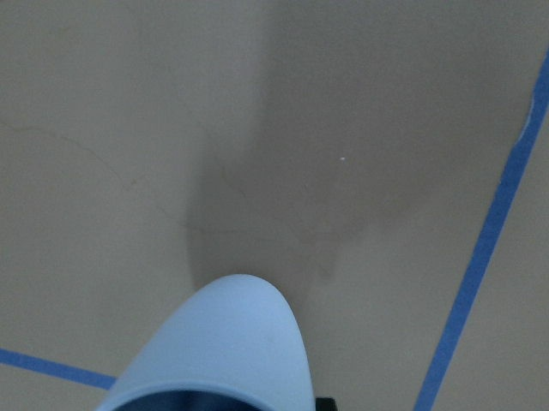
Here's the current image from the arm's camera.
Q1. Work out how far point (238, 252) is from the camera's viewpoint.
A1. It's 221 millimetres away.

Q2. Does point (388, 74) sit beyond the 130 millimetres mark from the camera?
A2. Yes.

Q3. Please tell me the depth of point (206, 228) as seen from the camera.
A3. It's roughly 218 millimetres from the lens.

